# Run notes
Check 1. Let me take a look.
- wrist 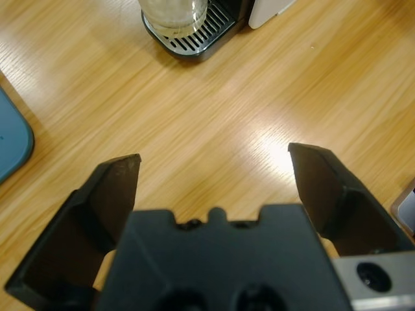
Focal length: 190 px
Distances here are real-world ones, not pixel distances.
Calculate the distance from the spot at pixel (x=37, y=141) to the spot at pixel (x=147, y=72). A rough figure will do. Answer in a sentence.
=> They're about 14 centimetres apart.
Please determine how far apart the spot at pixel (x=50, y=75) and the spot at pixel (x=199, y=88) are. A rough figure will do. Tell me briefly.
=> 17 centimetres
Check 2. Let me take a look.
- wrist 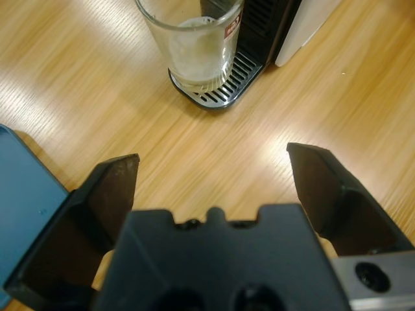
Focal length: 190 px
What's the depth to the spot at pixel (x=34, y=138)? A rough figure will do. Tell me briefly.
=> Approximately 22 centimetres.
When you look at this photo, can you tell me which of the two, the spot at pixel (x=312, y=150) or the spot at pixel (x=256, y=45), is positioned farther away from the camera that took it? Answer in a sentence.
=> The spot at pixel (x=256, y=45) is more distant.
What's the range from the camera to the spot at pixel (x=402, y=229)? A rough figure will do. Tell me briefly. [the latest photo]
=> About 20 centimetres from the camera.
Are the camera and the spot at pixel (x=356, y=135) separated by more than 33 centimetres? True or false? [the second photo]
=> False
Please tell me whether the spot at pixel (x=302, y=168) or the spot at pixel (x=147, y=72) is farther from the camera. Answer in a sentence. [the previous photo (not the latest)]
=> I think the spot at pixel (x=147, y=72).
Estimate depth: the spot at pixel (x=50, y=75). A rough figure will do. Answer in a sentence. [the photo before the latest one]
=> The camera is 21 centimetres from the spot at pixel (x=50, y=75).
